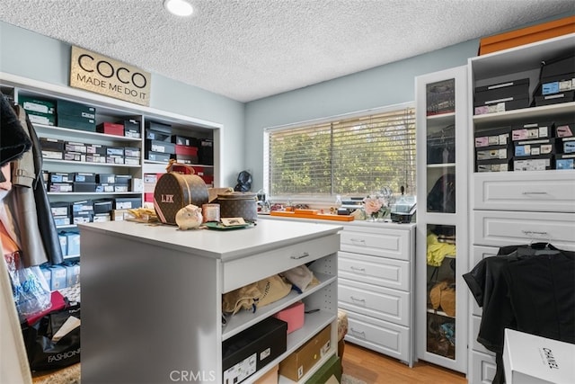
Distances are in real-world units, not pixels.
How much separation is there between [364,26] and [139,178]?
94.8 inches

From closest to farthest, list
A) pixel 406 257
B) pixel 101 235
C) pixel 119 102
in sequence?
pixel 101 235, pixel 406 257, pixel 119 102

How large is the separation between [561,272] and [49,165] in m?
3.57

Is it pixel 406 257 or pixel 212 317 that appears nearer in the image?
pixel 212 317

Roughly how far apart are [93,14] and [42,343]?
202 centimetres

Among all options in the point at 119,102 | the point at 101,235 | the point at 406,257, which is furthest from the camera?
the point at 119,102

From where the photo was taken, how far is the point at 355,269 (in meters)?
2.24

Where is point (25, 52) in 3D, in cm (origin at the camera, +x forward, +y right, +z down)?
(210, -193, -103)

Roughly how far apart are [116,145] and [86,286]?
6.94 ft

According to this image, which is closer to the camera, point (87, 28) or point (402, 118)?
point (87, 28)

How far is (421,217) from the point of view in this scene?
2039 mm

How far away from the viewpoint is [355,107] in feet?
9.30

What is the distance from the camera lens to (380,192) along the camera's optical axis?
2.67 metres

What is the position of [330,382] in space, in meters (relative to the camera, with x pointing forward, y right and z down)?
(1.26, 0.19, 0.84)

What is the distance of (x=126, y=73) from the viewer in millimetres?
2598

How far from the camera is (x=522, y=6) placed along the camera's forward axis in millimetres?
1801

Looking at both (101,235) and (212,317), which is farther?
(101,235)

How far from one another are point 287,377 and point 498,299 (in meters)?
1.19

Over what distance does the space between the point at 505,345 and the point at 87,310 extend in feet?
5.95

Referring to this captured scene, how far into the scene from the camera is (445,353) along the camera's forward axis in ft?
6.47

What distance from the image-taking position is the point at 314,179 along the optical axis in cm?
321

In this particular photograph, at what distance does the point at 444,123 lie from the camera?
6.52 feet

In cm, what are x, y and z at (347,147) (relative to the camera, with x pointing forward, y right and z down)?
(297, 62, -46)
